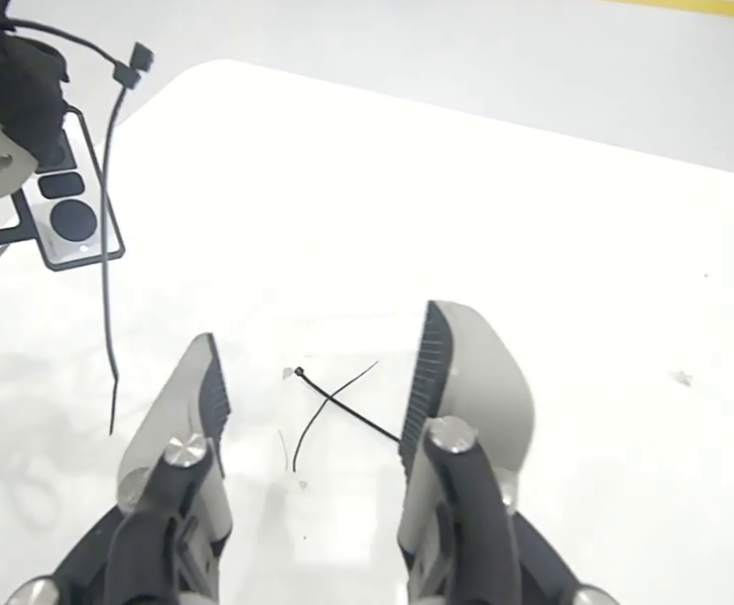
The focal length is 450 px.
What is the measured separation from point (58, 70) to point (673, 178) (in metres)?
0.399

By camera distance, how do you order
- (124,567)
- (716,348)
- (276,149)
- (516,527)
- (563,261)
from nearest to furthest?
1. (124,567)
2. (516,527)
3. (716,348)
4. (563,261)
5. (276,149)

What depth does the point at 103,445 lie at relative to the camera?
0.849ft

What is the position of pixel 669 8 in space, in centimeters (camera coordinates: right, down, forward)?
(102.4, -100.7, 176.0)

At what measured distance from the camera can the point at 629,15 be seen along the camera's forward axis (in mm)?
1757

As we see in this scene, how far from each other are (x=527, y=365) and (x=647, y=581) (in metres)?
0.120

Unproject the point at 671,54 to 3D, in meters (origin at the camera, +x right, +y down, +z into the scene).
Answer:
(0.951, -0.783, 1.614)

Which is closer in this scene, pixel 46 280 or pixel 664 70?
pixel 46 280

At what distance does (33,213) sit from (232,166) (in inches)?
9.97

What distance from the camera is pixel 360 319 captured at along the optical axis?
30.8cm

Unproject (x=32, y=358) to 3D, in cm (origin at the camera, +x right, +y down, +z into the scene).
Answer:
(-25.0, 4.2, 29.7)

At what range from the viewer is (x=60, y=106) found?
9.8 centimetres

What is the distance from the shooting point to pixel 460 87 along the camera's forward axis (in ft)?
5.313

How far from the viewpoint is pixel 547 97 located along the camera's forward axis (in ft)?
5.061

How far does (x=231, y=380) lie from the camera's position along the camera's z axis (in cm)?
28.4

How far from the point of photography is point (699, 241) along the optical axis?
333 mm

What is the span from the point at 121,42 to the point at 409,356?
236.0cm

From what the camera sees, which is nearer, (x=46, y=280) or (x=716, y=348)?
(x=716, y=348)

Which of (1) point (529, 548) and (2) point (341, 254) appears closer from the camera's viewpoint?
(1) point (529, 548)

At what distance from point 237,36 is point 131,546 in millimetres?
2252

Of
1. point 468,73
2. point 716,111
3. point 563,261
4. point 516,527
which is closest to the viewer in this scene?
point 516,527

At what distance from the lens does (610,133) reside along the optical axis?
142.9 centimetres

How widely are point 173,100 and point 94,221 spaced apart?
36.3cm
